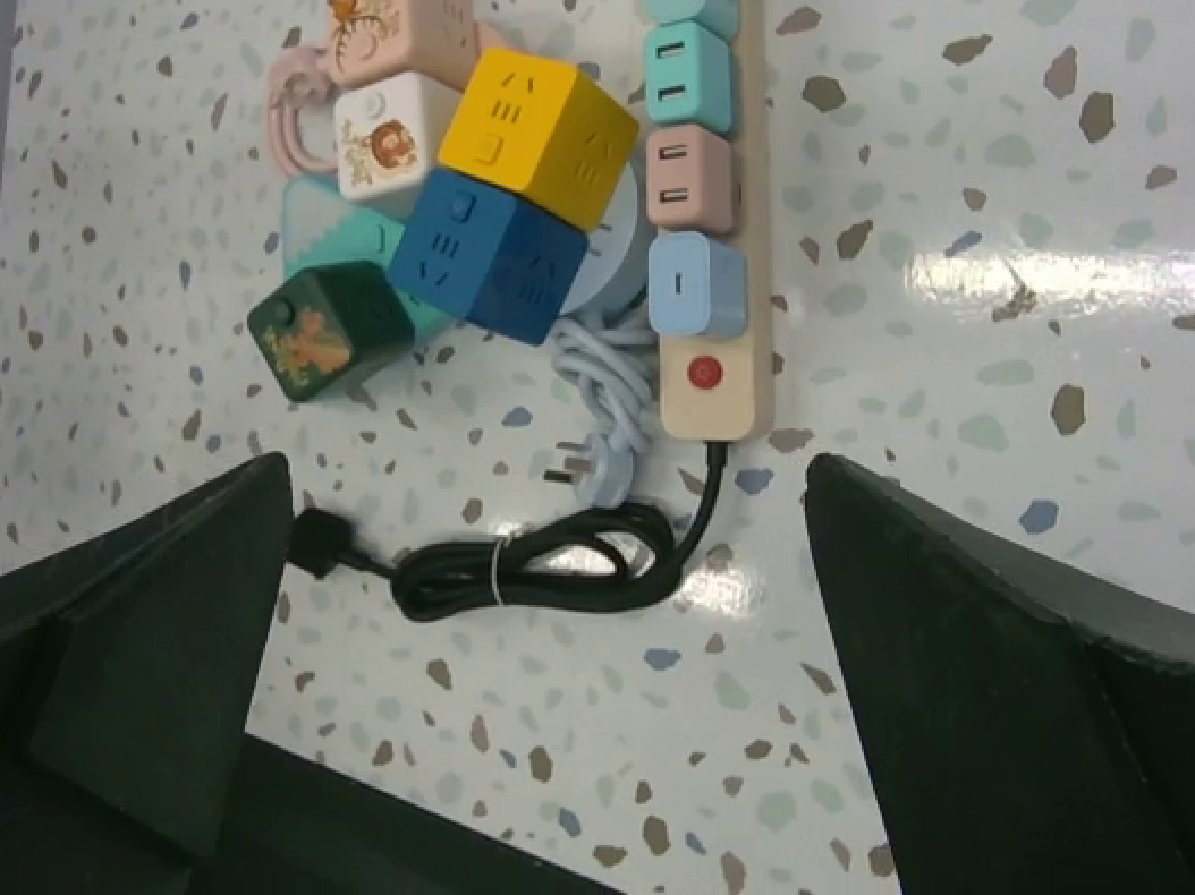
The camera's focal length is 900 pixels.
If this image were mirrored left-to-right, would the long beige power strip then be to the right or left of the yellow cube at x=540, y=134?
left
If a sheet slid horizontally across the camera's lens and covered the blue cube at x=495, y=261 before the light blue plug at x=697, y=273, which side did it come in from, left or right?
left
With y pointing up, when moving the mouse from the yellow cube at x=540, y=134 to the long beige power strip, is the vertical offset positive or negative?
negative
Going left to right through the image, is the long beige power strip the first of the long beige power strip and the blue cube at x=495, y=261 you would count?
no
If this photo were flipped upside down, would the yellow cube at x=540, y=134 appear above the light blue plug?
no
